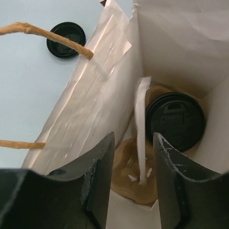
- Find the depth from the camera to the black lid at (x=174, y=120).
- 10.1 inches
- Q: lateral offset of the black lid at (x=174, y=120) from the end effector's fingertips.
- right 2.2 inches
